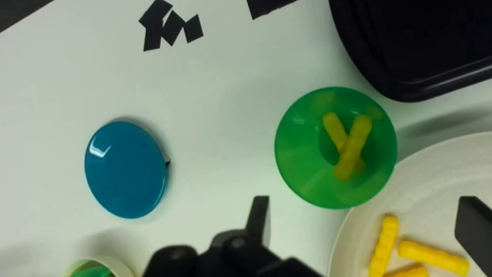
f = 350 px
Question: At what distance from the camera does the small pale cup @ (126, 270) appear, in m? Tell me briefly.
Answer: The distance from the camera to the small pale cup @ (126, 270) is 0.35 m.

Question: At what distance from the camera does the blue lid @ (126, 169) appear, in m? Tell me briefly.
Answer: The distance from the camera to the blue lid @ (126, 169) is 0.35 m.

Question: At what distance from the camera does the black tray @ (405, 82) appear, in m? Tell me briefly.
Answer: The distance from the camera to the black tray @ (405, 82) is 0.25 m.

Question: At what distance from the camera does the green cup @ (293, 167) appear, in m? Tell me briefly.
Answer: The distance from the camera to the green cup @ (293, 167) is 0.25 m.

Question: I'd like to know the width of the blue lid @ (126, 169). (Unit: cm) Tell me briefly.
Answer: The breadth of the blue lid @ (126, 169) is about 10 cm.

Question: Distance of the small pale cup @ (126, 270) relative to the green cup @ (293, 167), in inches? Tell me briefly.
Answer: As the crow flies, the green cup @ (293, 167) to the small pale cup @ (126, 270) is 9 in.

